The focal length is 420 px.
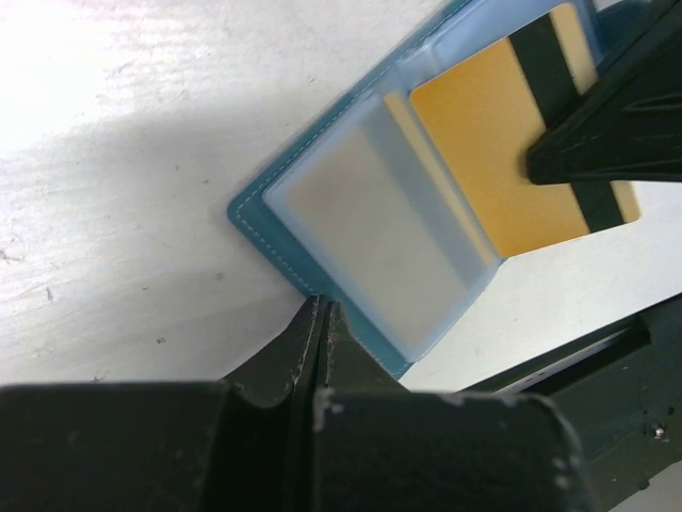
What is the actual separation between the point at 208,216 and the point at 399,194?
6.9cm

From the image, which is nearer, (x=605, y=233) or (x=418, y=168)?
(x=418, y=168)

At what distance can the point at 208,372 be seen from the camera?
0.151 metres

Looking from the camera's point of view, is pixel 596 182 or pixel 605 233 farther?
pixel 605 233

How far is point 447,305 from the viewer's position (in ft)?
0.594

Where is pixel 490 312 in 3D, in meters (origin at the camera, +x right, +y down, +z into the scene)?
(0.072, 0.024, 0.199)

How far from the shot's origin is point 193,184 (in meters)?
0.131

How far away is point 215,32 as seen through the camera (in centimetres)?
12.1

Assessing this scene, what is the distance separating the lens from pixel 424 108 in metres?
0.150

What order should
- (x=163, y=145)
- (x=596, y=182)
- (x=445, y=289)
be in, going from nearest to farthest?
(x=163, y=145) → (x=596, y=182) → (x=445, y=289)

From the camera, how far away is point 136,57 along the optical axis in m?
0.115

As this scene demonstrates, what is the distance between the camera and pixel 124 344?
5.36 inches

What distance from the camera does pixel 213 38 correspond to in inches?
4.78

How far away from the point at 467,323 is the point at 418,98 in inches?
4.08

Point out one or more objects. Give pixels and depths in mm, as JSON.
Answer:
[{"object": "gold credit card", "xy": [490, 160], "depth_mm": 155}]

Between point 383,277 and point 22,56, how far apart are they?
12.9 cm

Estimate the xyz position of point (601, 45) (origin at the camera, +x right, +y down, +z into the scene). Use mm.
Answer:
(96, -79, 152)

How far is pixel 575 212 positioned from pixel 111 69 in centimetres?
16.3
